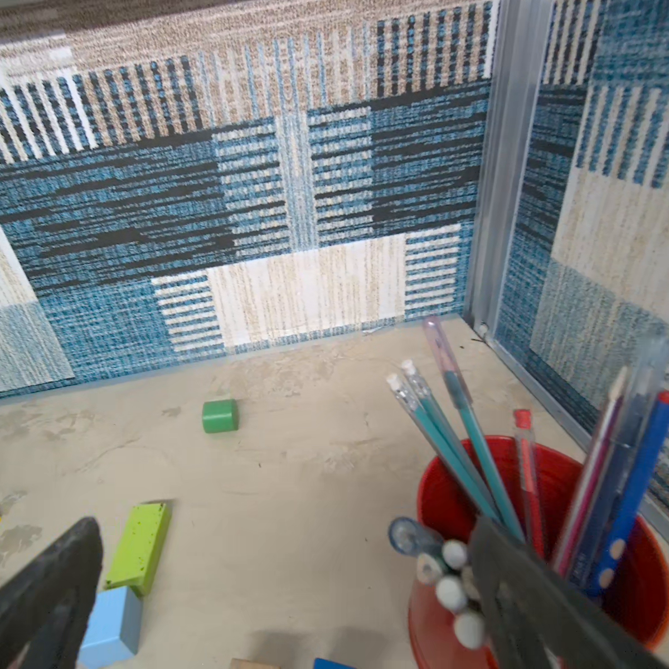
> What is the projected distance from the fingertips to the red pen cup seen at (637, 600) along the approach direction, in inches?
1.2in
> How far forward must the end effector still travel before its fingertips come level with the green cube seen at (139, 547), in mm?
125mm
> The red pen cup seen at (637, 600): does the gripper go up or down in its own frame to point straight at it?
down
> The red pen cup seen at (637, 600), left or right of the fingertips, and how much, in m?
right 0.143m
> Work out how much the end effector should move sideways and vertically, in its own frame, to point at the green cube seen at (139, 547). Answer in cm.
left 11.5cm; down 17.8cm
